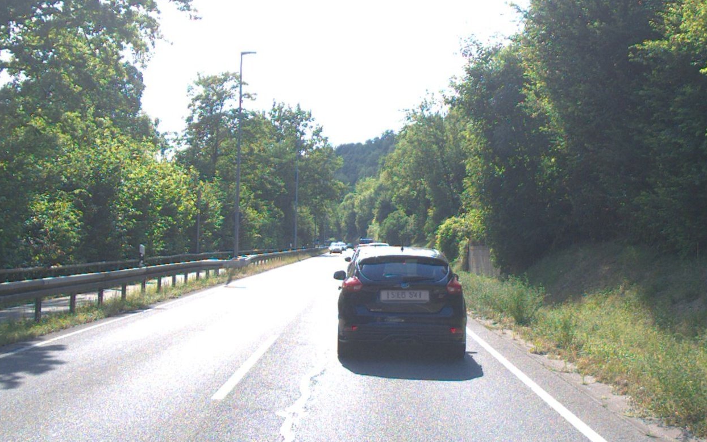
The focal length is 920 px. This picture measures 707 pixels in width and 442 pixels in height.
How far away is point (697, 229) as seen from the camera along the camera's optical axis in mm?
17558

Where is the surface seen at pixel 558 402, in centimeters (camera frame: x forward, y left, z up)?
(894, -202, -170)

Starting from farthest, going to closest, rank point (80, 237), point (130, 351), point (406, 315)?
point (80, 237), point (130, 351), point (406, 315)

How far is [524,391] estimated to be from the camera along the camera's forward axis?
9617 millimetres

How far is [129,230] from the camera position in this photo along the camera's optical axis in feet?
108

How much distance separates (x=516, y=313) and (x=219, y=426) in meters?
11.2

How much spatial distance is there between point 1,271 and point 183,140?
50.1 m

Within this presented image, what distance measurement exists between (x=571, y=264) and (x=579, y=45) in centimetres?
679

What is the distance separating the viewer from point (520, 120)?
92.5ft

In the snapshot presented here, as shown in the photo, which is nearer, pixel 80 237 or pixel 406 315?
pixel 406 315

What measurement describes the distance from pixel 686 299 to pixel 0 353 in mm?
10503

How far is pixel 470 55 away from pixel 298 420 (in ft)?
82.0

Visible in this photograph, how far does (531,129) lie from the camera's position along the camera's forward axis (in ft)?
93.5

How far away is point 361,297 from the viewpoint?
39.3 ft

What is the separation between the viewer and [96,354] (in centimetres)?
1249

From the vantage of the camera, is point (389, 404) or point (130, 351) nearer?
point (389, 404)

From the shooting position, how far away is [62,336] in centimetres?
1471

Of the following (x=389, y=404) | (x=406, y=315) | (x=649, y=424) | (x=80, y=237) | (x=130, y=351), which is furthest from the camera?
(x=80, y=237)

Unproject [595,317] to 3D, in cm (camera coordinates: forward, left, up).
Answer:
(1581, -421, -161)

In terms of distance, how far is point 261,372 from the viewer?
10.9m

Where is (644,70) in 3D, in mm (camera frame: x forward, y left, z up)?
(18312, -5846, 2885)

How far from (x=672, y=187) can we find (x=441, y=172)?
165 ft

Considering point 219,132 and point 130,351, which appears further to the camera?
point 219,132
